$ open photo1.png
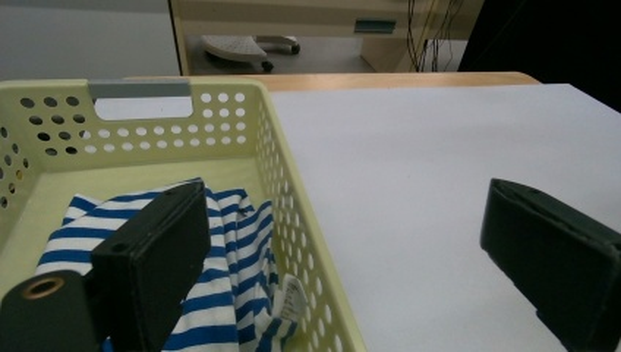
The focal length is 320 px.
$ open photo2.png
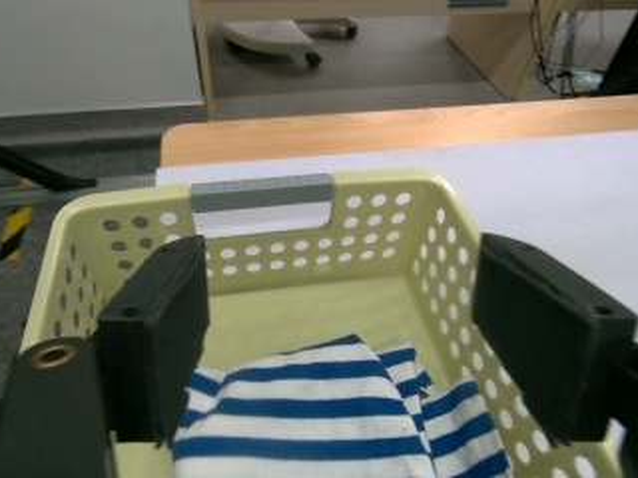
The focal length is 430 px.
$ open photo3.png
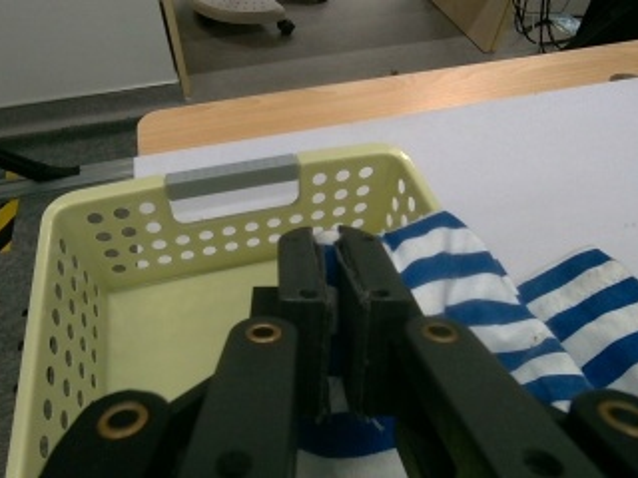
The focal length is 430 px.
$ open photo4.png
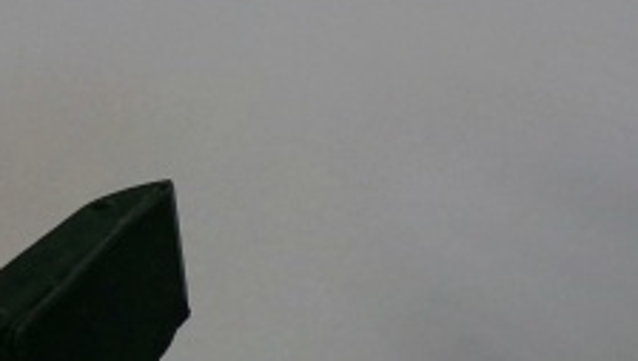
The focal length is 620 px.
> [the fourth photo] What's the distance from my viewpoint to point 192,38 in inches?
Roughly 12.1 inches from the viewpoint.
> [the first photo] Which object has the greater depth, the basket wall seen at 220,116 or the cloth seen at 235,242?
The basket wall is the farther one.
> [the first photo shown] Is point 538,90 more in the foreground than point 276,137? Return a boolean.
False
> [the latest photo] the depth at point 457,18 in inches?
Somewhere near 10.3 inches.
